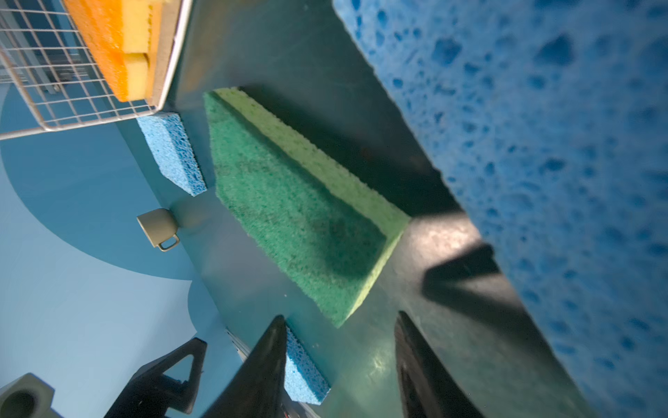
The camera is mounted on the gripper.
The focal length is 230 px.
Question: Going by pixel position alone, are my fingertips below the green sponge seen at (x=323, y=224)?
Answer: yes

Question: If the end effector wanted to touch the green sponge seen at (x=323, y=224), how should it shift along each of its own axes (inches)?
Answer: left by 0.2, up by 1.5 and forward by 0.6

